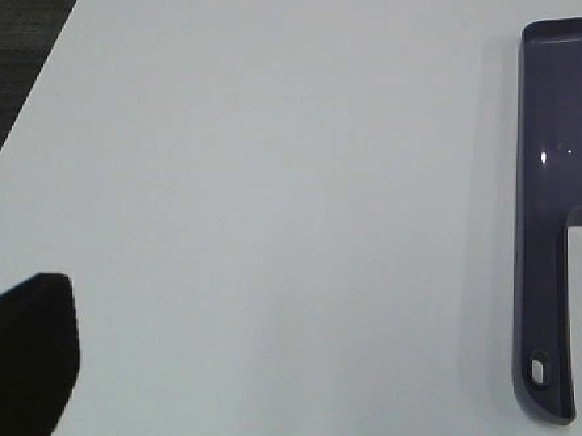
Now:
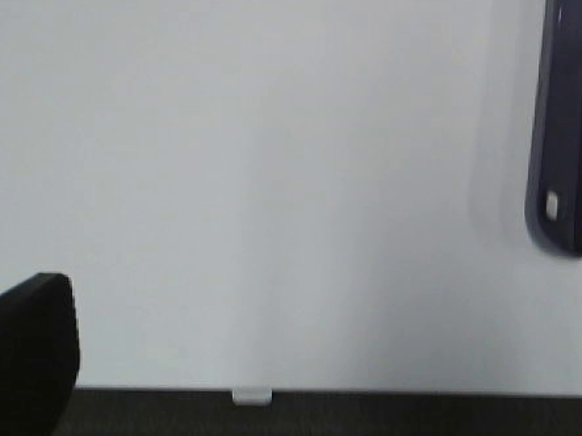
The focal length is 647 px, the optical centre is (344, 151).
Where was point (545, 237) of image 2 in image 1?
[533, 402]
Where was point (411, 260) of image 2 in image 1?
[400, 427]
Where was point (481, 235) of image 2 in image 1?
[469, 401]
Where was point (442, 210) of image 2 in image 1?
[429, 375]
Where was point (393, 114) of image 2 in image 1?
[380, 282]
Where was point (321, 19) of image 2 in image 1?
[313, 196]
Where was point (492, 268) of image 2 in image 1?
[481, 435]
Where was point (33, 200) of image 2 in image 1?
hidden
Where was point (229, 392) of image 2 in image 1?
out of view
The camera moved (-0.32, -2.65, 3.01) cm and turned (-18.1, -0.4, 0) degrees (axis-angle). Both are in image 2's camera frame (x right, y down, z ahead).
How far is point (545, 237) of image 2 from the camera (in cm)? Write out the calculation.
In image 1: (533, 402)
Lens distortion: small
With the camera's turn undone = (533, 402) rotated by (18.1, 0.4, 0) degrees = (525, 186)
Parallax in y = 186 - 237 = -51 px
Pixels from centre = 186 - 151 = 35 px
Depth = (focal length * move down - pixels from centre * move ahead) / parallax = (647 * (-2.65) - 35 * 3.01) / (-51) = (-1714.55 - 105.35) / (-51) = -1819.9 / (-51) = 35.7 cm
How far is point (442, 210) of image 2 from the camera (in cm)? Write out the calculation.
In image 1: (429, 375)
Lens distortion: small
With the camera's turn undone = (429, 375) rotated by (18.1, 0.4, 0) degrees = (429, 162)
Parallax in y = 162 - 210 = -48 px
Pixels from centre = 162 - 151 = 11 px
Depth = (focal length * move down - pixels from centre * move ahead) / parallax = (647 * (-2.65) - 11 * 3.01) / (-48) = (-1714.55 - 33.11) / (-48) = -1747.66 / (-48) = 36.4 cm
